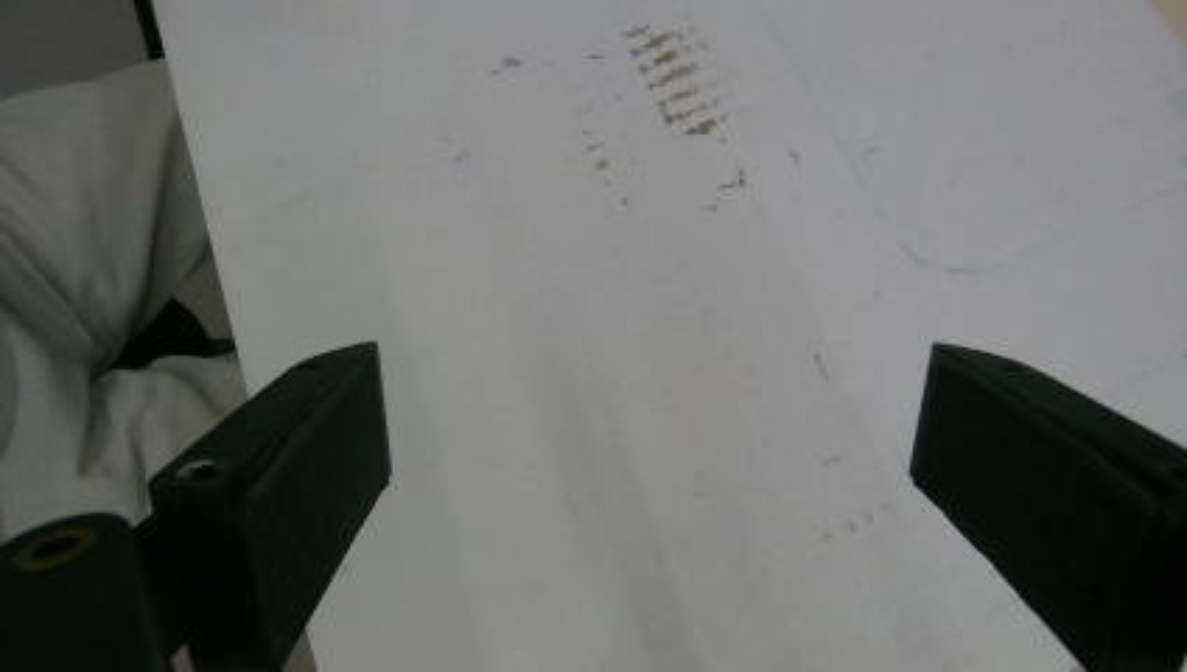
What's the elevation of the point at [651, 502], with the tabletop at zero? 0.0 cm
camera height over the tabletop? 25.9 cm
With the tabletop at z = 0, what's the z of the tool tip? 15.0 cm
